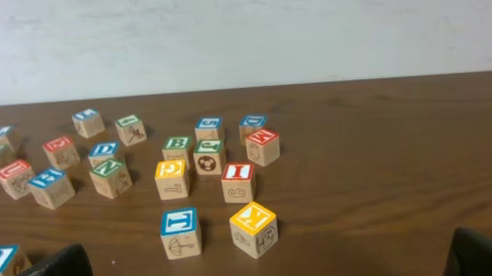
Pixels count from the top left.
What's the camera depth reading for the yellow block at <255, 216>? No need to be exact.
Answer: about 31 centimeters
How far should the jaws open to grab the yellow block at <255, 216>? No need to be exact.
Answer: about 3 centimeters
